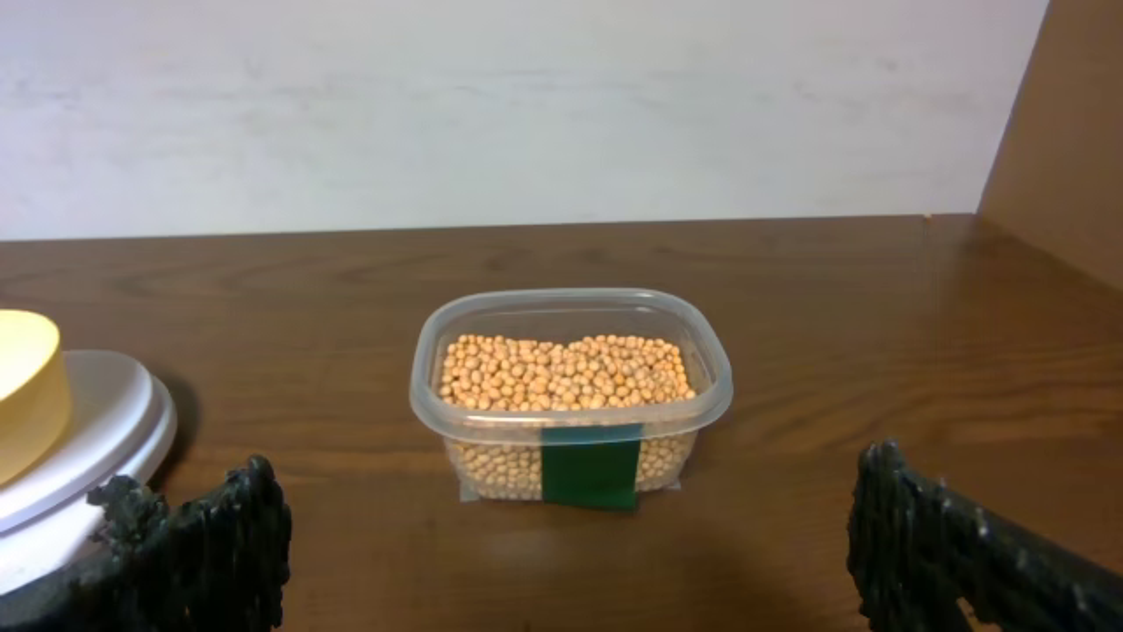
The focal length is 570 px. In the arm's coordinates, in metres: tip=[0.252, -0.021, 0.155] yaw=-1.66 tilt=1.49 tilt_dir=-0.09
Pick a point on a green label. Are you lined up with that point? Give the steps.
Green label: pixel (588, 471)
Where the gripper would land, going straight down: below the image
Gap right in the image ≈ 0.013 m
Gap up in the image ≈ 0.139 m
Image right, in the arm's axes = (cos(yaw), sin(yaw)) = (cos(-1.66), sin(-1.66)) = (-0.089, -0.996)
Image up, in the arm's axes = (-sin(yaw), cos(yaw)) = (0.996, -0.089)
Move = gap right · image right + gap up · image up = 0.013 · (-0.089, -0.996) + 0.139 · (0.996, -0.089) = (0.137, -0.025) m
Goal = tip + move = (0.252, -0.021) + (0.137, -0.025) = (0.389, -0.046) m
Length of the move = √(0.137² + (-0.025)²) = 0.139 m
Lined up (within 0.02 m)? 0.139 ≥ 0.02, so no
